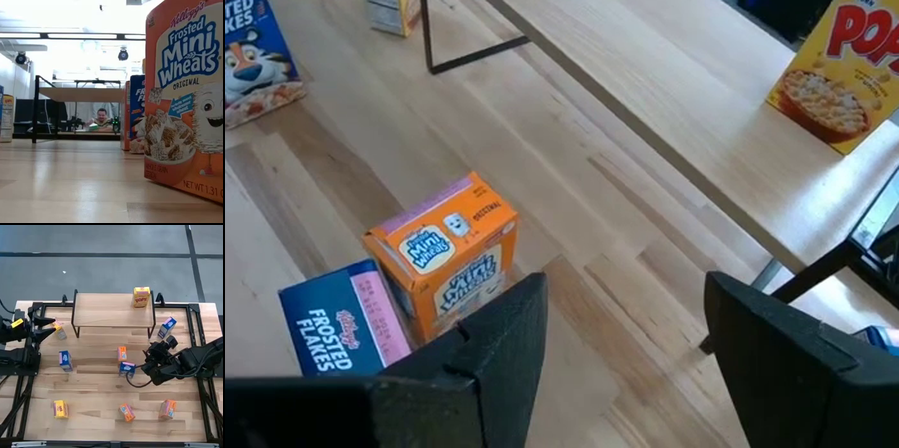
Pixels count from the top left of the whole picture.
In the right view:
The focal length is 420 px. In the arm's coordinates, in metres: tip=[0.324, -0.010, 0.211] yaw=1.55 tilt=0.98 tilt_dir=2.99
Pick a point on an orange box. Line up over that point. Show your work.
Orange box: at (445, 253)
Where the gripper would land: (546, 424)
Gap right in the picture ~ -0.067 m
Gap up in the picture ~ 0.061 m
Picture right, in the arm's axes = (cos(yaw), sin(yaw)) = (cos(1.55), sin(1.55)) = (0.021, 1.000)
Picture up, in the arm's axes = (-sin(yaw), cos(yaw)) = (-1.000, 0.021)
Move = gap right * picture right + gap up * picture up = -0.067 * (0.021, 1.000) + 0.061 * (-1.000, 0.021) = (-0.062, -0.066) m
New position = tip + move = (0.324, -0.010) + (-0.062, -0.066) = (0.262, -0.076) m
Length of the move = sqrt((-0.062)**2 + (-0.066)**2) = 0.091 m
Lined up already (within 0.02 m)? 0.091 >= 0.02, so no
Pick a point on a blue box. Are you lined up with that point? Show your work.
Blue box: at (333, 322)
Where the gripper would land: (546, 424)
Gap right in the picture ~ -0.107 m
Gap up in the picture ~ 0.020 m
Picture right, in the arm's axes = (cos(yaw), sin(yaw)) = (cos(1.55), sin(1.55)) = (0.021, 1.000)
Picture up, in the arm's axes = (-sin(yaw), cos(yaw)) = (-1.000, 0.021)
Move = gap right * picture right + gap up * picture up = -0.107 * (0.021, 1.000) + 0.020 * (-1.000, 0.021) = (-0.022, -0.107) m
New position = tip + move = (0.324, -0.010) + (-0.022, -0.107) = (0.302, -0.117) m
Length of the move = sqrt((-0.022)**2 + (-0.107)**2) = 0.109 m
Lined up (within 0.02 m)? 0.109 >= 0.02, so no
